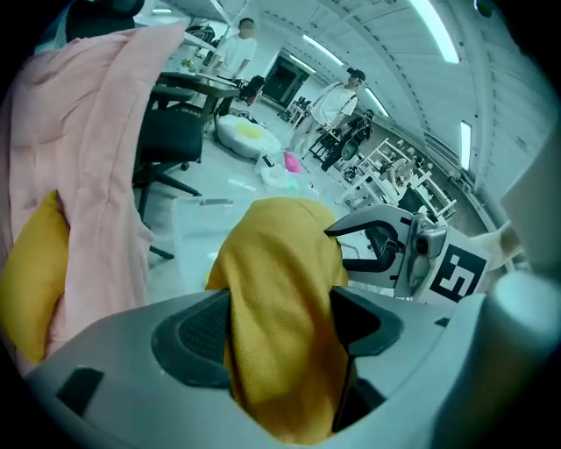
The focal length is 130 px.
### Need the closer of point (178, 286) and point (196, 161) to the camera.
Point (178, 286) is closest.

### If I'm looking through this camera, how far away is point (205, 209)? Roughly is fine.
Roughly 61 centimetres from the viewpoint.

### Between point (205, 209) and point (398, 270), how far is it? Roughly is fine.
Looks like 73 centimetres.

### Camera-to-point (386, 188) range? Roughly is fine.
Point (386, 188) sits about 163 centimetres away.

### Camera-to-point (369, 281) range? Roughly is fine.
It's 14 centimetres away.

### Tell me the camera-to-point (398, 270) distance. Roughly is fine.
It's 13 centimetres away.

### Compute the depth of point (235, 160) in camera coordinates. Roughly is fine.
Looks like 133 centimetres.

